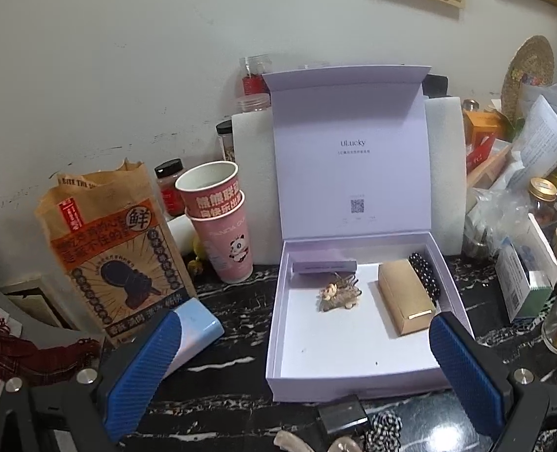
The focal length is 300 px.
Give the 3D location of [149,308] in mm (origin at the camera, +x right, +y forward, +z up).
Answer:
(-181, 383, -114)

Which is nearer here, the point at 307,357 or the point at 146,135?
the point at 307,357

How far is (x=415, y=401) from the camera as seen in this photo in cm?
26.5

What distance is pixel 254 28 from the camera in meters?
0.49

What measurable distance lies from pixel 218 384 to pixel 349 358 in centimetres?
16.2

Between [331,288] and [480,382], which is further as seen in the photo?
[331,288]

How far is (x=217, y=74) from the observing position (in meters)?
0.53

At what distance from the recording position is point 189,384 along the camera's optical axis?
33.0cm

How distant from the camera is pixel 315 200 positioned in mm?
426

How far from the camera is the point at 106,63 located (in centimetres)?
48.0

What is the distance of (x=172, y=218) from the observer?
23.46 inches

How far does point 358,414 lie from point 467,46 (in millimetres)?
782

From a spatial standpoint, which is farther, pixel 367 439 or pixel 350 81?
pixel 350 81

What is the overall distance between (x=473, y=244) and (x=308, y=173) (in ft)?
0.90

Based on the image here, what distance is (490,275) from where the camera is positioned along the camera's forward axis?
1.254 feet

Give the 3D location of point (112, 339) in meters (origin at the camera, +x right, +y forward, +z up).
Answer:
(-0.241, 0.363, -0.160)

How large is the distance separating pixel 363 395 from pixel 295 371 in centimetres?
8.7

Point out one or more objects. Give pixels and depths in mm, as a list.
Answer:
- black marble counter (225,413): 293 mm
- gold hair clip (339,298): 387 mm
- purple tube (323,265): 407 mm
- white foam block (443,167): 384 mm
- brown paper bag (115,246): 330 mm
- lilac box (355,376): 254 mm
